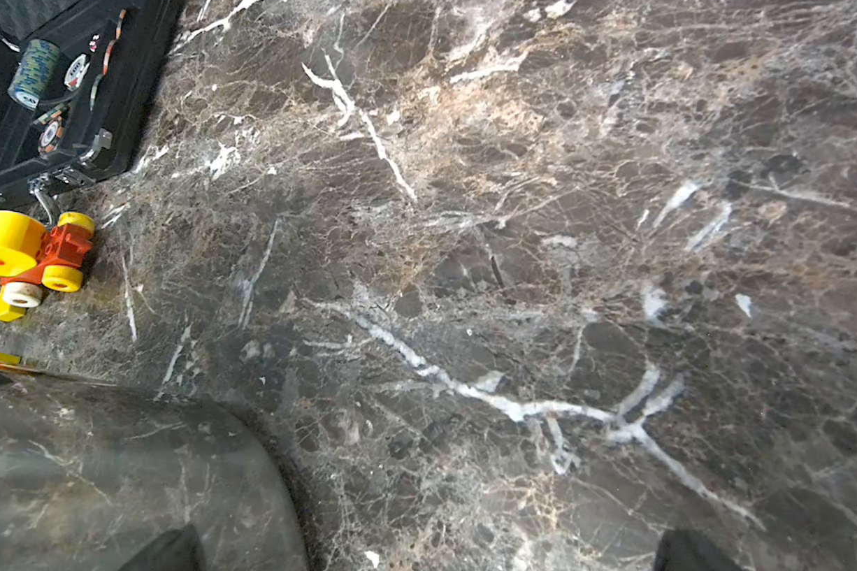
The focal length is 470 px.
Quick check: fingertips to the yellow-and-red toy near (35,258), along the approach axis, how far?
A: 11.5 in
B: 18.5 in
A
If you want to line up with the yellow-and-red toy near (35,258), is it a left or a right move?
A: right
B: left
B
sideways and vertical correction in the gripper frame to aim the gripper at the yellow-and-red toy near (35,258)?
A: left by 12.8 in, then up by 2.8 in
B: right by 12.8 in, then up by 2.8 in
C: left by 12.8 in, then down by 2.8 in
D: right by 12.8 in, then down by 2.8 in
C
